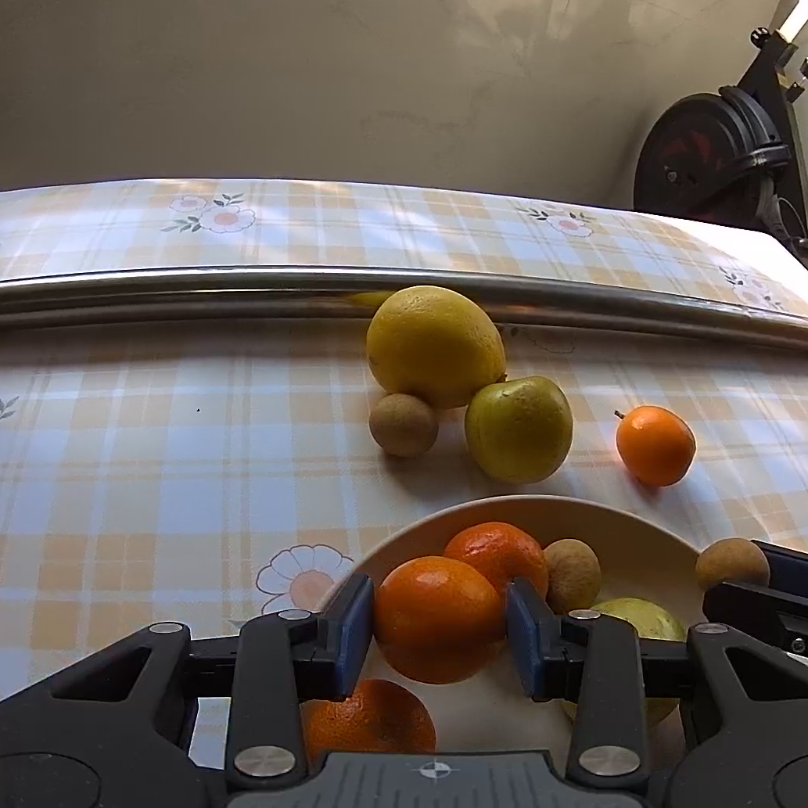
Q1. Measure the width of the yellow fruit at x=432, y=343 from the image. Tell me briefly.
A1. Looks like 2.5 in.

